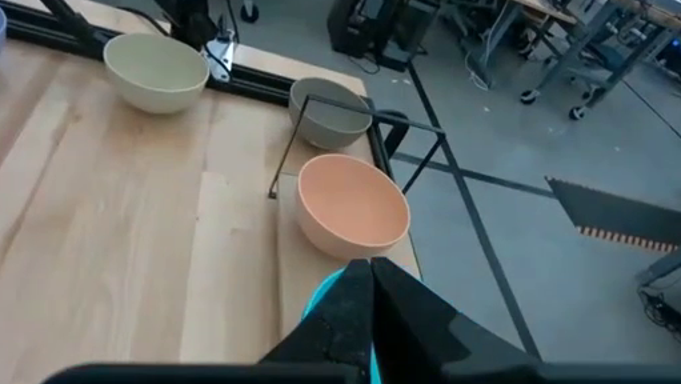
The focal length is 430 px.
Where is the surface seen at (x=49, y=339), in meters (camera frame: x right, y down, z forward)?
(-0.279, 0.141, 0.396)

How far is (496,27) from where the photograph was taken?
11.787 feet

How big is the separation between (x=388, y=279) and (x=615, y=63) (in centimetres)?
496.4

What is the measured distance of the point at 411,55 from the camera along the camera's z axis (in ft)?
10.52

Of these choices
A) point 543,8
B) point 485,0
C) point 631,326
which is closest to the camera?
point 631,326

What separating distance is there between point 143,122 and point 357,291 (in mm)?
648

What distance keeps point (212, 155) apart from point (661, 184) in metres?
4.00

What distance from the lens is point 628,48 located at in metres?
4.12

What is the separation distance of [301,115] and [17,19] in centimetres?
48.8

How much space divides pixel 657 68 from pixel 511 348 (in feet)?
24.80

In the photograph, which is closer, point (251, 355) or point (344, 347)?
point (344, 347)

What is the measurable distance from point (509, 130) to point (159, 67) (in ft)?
9.68

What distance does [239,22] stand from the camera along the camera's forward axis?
2.83 meters

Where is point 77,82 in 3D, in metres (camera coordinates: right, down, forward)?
(-0.406, -0.170, 0.648)

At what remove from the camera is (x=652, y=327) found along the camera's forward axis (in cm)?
219.7

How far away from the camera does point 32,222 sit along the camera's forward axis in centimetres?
46.9

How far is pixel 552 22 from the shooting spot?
367.7cm

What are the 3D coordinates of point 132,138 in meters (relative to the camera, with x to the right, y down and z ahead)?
(-0.302, -0.078, 0.613)

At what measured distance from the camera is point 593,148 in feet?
11.63

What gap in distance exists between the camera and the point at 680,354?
2134mm

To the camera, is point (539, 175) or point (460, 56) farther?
point (460, 56)

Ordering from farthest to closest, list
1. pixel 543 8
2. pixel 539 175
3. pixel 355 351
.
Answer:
1. pixel 543 8
2. pixel 539 175
3. pixel 355 351
